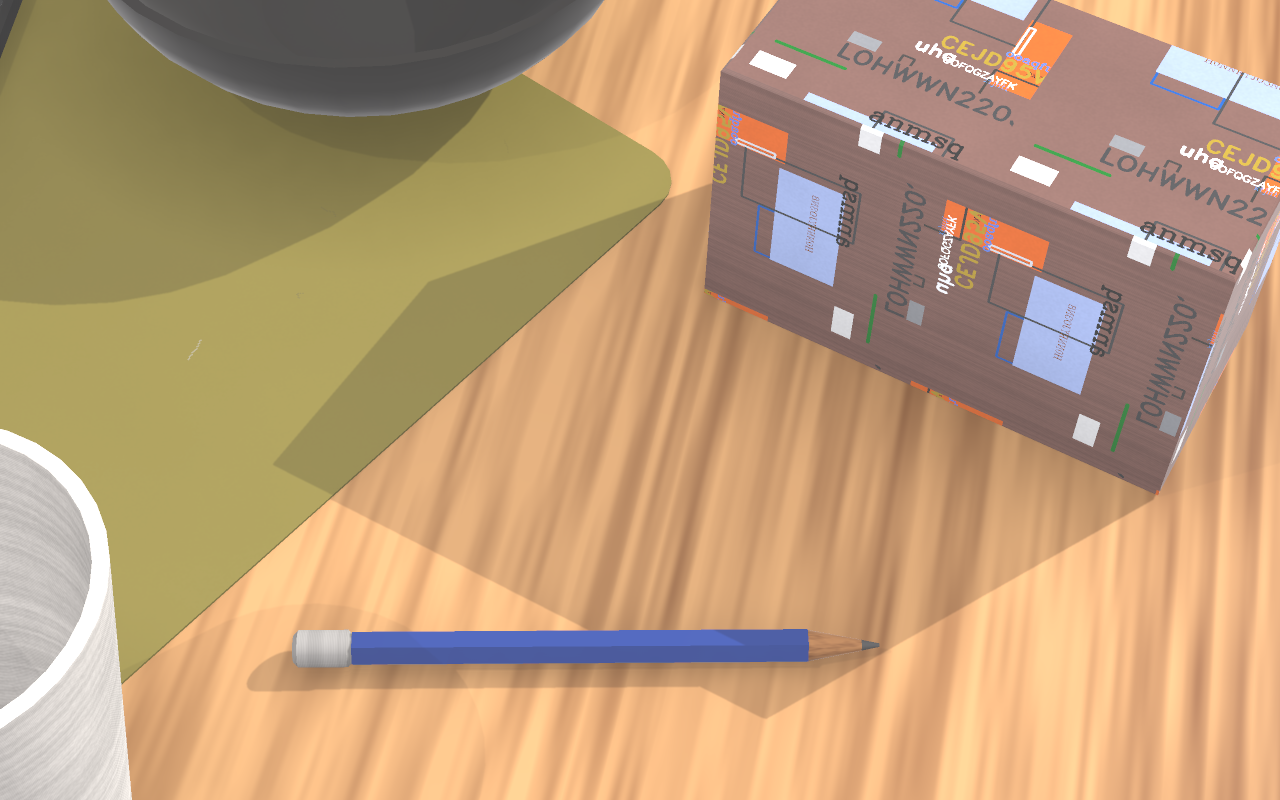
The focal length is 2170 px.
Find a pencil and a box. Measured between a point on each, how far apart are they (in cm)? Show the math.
Pencil: pixel (566, 647), depth ≈ 46.1 cm
Box: pixel (1001, 211), depth ≈ 45.9 cm
Difference in the image plane ≈ 13.1 cm
Depth difference = 46.1 - 45.9 = 0.2 cm
Distance = √(difference in the image plane² + depth difference²) = √(13.1² + 0.2²) = 13.1 cm
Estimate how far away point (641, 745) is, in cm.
45.5
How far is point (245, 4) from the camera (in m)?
0.59
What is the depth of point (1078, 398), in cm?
48.8
